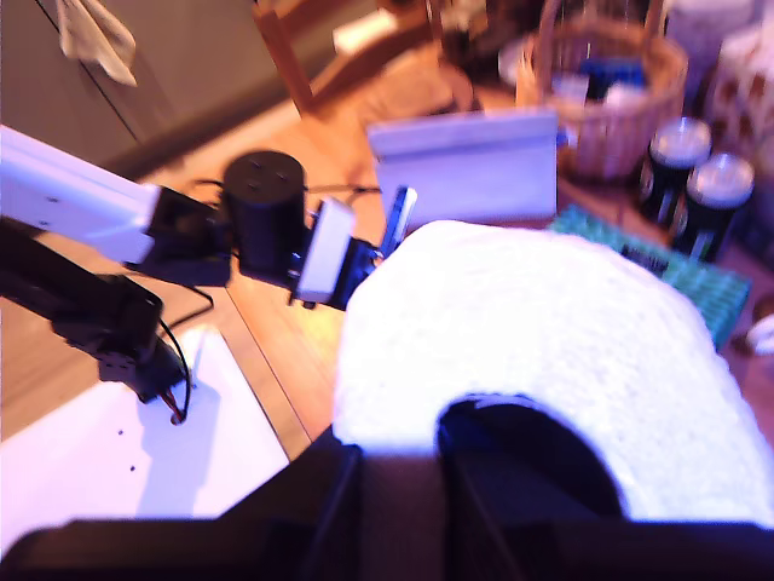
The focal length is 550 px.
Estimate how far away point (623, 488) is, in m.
0.086
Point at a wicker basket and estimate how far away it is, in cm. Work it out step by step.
Pixel: (613, 133)
Endpoints: (517, 90), (683, 90)
Apparent size = 683 − 517 = 166 px
True size ≈ 19.6 cm
Distance from the camera = focal length × true size / apparent size = 550 × 19.6 / 166 = 64.9 cm
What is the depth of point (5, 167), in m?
0.374
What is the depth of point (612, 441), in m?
0.086
